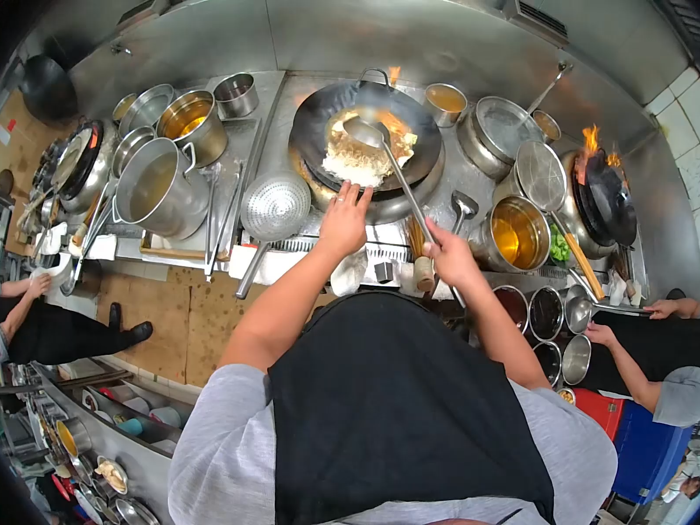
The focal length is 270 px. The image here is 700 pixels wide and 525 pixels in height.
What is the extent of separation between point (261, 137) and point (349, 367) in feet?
2.937

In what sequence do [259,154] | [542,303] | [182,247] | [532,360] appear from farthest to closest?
[259,154] > [182,247] > [542,303] > [532,360]

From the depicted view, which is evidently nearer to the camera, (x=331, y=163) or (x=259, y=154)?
(x=331, y=163)

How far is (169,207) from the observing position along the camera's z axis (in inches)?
24.60

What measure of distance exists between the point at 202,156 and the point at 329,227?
1.978ft

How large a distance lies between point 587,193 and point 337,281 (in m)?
1.127

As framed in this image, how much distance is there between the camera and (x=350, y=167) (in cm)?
74.6

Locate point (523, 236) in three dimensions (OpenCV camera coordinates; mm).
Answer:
(607, -91, 801)

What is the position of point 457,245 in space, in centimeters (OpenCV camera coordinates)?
(20.0, -3.2, 47.2)

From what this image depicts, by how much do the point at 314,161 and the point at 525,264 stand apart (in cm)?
77.3

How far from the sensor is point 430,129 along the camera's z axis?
74.4 cm

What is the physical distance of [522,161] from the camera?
2.322ft

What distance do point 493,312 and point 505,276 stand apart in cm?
50.3

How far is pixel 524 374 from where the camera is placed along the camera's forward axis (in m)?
0.367

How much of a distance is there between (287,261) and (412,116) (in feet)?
2.024

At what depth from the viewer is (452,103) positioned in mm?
874

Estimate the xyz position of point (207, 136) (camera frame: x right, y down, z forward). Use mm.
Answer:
(-470, -405, 716)

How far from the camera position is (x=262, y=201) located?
86.2cm

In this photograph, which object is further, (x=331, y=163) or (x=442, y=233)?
(x=331, y=163)

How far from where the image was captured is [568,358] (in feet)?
2.424

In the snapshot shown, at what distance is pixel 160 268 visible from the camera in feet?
4.799

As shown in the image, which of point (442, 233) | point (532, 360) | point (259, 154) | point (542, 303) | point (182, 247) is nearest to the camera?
point (532, 360)

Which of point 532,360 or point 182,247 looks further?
point 182,247
